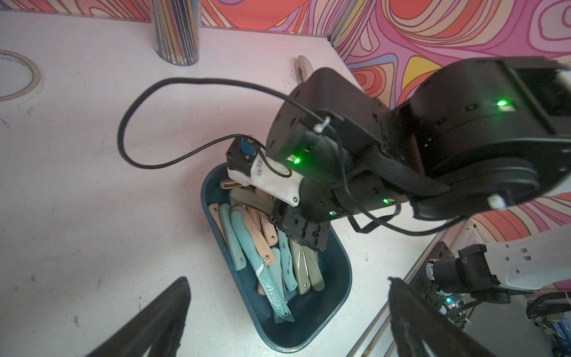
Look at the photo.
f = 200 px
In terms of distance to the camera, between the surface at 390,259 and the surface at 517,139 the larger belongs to the surface at 390,259.
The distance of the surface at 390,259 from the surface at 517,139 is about thirty-seven centimetres.
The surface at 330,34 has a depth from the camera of seventy-nine centimetres.
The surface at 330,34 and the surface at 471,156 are eighty-five centimetres apart.
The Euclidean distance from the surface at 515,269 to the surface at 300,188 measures thirty-six centimetres.
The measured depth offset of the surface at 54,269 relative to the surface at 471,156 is ten centimetres.
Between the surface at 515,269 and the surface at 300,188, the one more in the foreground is the surface at 300,188.
